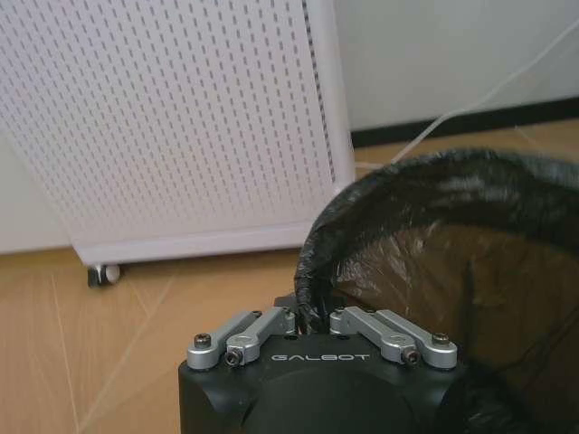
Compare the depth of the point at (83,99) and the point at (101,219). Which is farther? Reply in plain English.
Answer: Out of the point at (83,99) and the point at (101,219), the one further from the camera is the point at (101,219).
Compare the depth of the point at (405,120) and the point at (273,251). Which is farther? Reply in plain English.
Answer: Out of the point at (405,120) and the point at (273,251), the one further from the camera is the point at (405,120).
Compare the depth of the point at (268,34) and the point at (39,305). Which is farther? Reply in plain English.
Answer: Out of the point at (268,34) and the point at (39,305), the one further from the camera is the point at (39,305).
